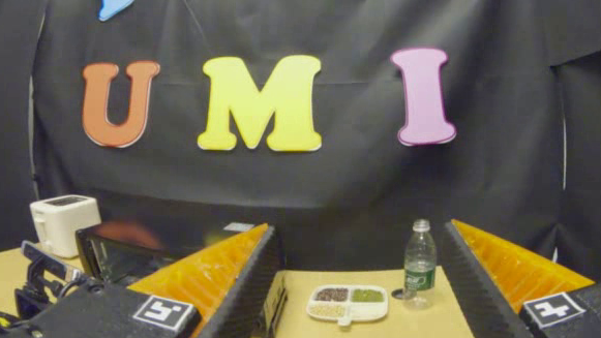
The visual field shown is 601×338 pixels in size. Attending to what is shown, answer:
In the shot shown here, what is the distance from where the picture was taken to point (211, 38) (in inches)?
35.88

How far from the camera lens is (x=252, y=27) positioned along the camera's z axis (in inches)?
35.11

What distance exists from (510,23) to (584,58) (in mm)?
284

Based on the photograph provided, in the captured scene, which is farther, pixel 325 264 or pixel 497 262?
pixel 325 264

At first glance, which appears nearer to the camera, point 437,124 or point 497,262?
point 497,262

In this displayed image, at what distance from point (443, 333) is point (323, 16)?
0.940 meters

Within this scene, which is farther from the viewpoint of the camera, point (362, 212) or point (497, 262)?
point (362, 212)

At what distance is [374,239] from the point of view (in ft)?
2.900

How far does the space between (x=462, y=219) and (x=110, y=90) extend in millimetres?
1144

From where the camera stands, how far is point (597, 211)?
59.6 centimetres

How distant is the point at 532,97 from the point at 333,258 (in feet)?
2.517

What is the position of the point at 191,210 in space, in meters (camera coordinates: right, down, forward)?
(-0.318, 0.148, 0.944)

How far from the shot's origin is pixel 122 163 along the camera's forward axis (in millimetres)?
931

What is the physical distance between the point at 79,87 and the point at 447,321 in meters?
1.213

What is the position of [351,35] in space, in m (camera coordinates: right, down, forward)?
(0.137, -0.423, 0.860)

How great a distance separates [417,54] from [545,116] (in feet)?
1.438

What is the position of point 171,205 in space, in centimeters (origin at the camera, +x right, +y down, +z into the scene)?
(-38.5, 13.8, 94.6)

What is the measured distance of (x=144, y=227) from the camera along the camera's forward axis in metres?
0.934

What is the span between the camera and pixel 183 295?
0.320ft

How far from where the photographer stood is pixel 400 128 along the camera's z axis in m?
0.848

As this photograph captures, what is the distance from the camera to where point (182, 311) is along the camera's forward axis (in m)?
0.081
